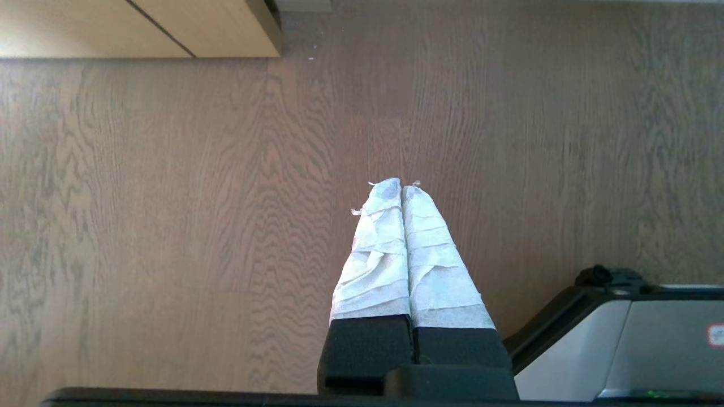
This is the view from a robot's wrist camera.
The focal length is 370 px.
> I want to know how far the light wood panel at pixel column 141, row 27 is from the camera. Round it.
It's roughly 56 cm from the lens.
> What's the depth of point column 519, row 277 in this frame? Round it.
It's roughly 64 cm from the lens.
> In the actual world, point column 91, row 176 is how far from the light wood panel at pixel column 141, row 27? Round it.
Somewhere around 30 cm.
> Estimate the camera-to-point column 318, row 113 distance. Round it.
It's roughly 66 cm from the lens.
